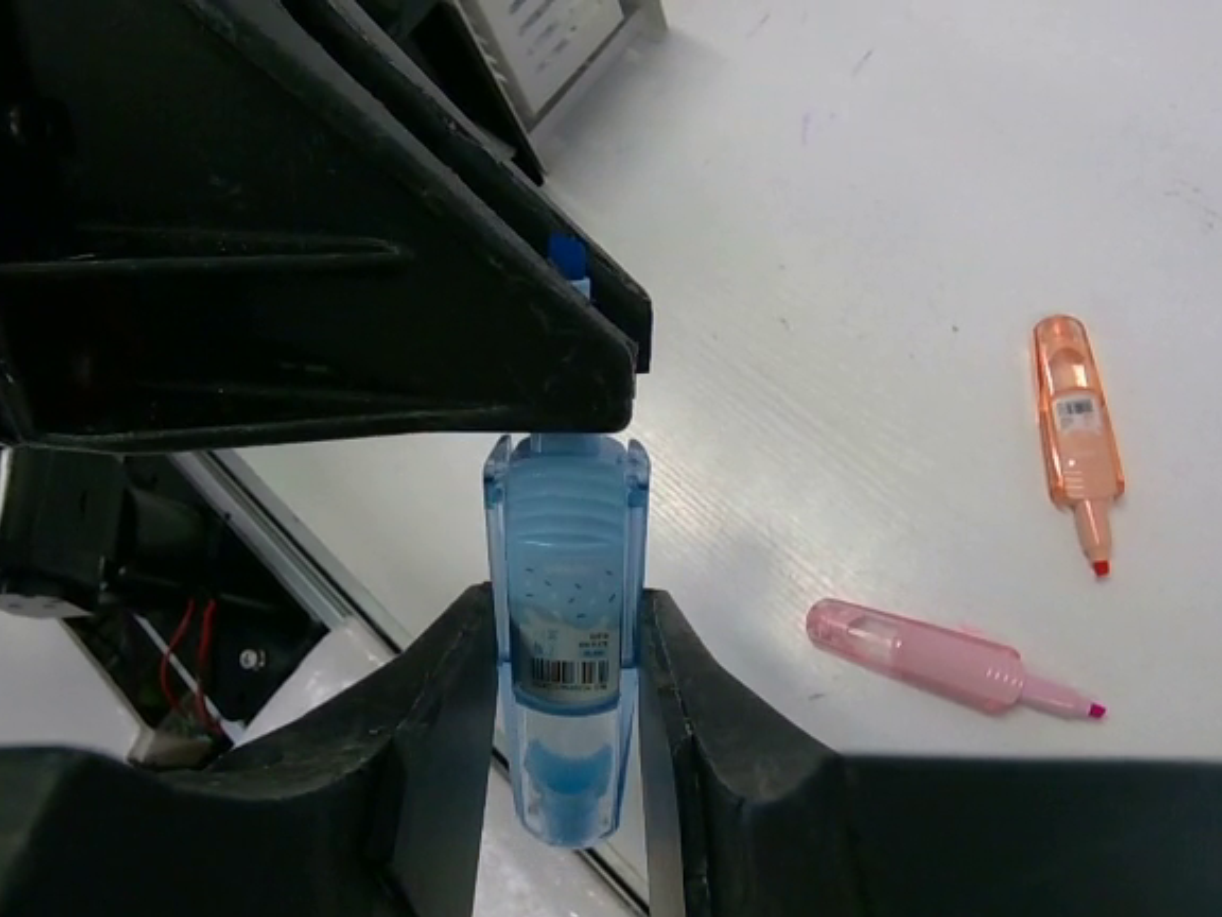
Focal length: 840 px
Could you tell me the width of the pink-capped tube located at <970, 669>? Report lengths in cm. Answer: Approximately 2.7 cm.
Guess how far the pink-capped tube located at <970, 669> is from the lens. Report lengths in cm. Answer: Somewhere near 33.3 cm.
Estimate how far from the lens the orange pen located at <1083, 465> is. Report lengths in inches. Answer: Maybe 13.3 in.
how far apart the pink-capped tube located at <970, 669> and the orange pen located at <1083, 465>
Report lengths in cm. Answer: ~9.6 cm
